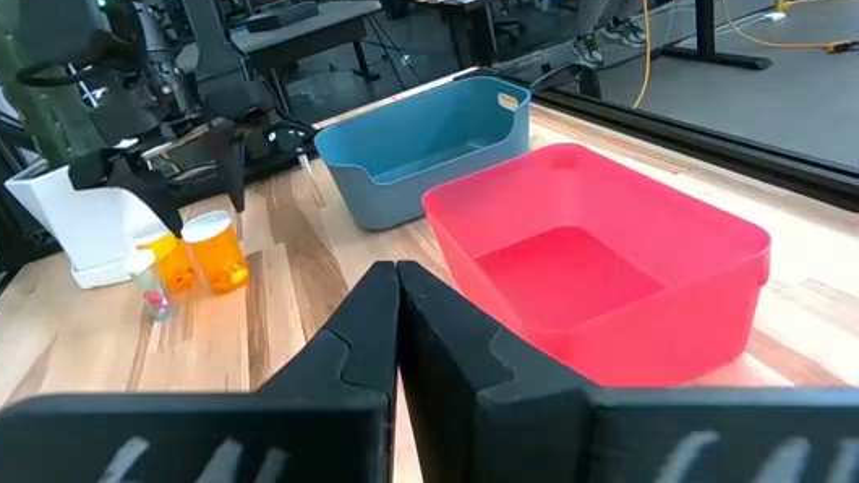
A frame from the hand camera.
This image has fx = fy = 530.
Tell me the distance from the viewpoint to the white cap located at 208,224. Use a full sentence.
The depth of the white cap located at 208,224 is 19.5 inches.
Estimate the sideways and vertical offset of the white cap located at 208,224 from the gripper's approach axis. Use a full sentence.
In the gripper's frame, pointing the fingers straight at the white cap located at 208,224 calls for a shift of 5.8 inches left and 5.8 inches down.
